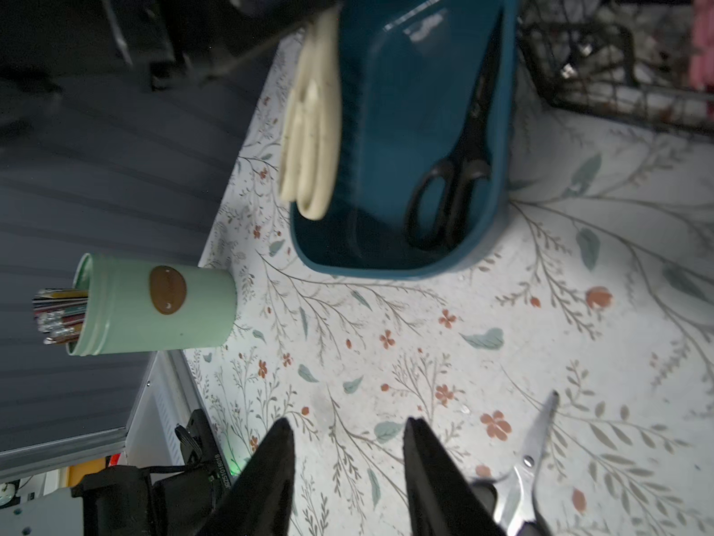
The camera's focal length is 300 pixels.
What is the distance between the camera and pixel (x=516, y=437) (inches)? about 7.3 in
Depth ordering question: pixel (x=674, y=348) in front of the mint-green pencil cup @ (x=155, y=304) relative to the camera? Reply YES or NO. YES
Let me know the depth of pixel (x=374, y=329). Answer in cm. about 26.1 cm
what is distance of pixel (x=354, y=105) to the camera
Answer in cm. about 29.2 cm
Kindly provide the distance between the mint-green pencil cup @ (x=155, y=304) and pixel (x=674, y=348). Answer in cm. about 41.9 cm
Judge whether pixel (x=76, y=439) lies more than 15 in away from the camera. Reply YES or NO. YES
